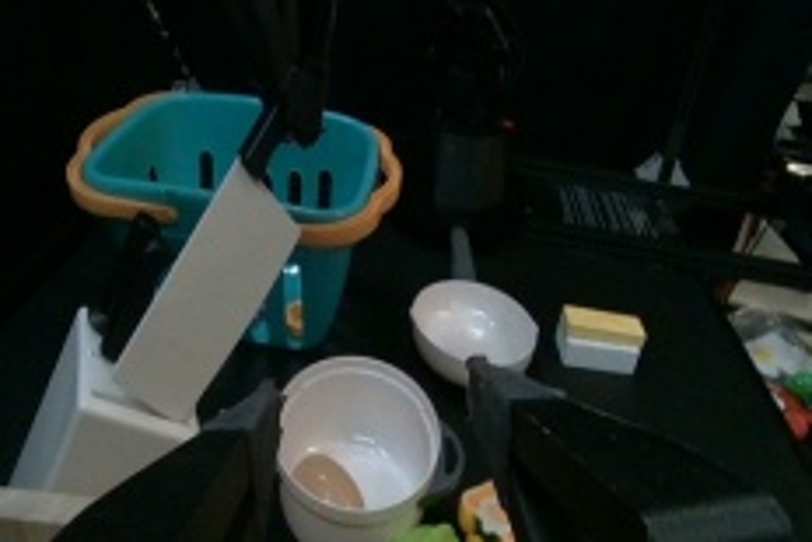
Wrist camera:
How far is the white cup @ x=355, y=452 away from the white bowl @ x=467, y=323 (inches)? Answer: 7.5in
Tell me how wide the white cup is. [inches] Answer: 4.9in
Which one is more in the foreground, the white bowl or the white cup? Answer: the white cup
